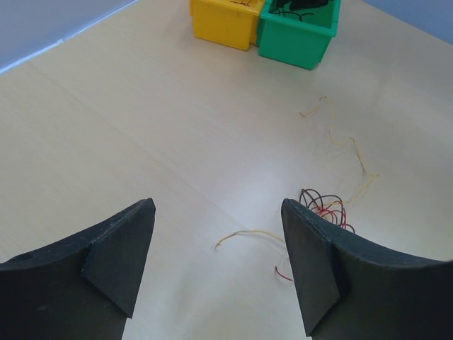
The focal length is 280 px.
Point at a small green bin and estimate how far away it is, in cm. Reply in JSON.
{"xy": [294, 38], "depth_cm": 44.1}
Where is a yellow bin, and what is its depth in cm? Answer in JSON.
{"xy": [227, 23], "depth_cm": 45.3}
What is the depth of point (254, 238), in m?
0.334
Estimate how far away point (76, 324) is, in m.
0.076
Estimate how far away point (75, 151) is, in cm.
36.4
